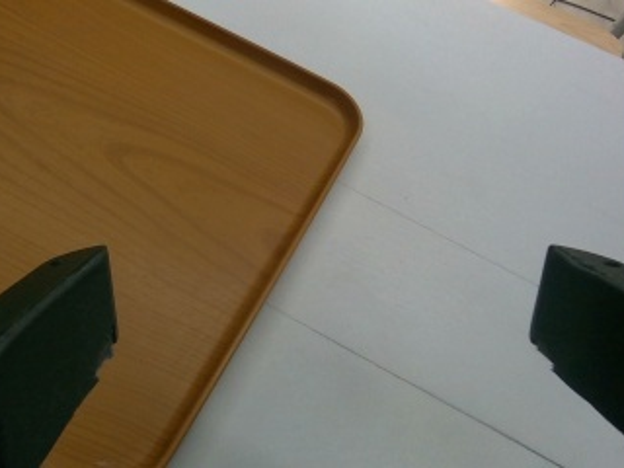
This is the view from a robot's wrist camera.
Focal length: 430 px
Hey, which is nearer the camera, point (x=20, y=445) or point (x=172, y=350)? Point (x=20, y=445).
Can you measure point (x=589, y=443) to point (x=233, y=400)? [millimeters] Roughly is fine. 180 mm.
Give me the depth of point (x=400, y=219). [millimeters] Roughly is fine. 260 mm.
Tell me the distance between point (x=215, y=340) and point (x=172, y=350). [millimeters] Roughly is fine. 20 mm.
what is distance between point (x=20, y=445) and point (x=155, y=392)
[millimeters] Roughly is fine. 125 mm.
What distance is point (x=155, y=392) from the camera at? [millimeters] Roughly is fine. 176 mm.
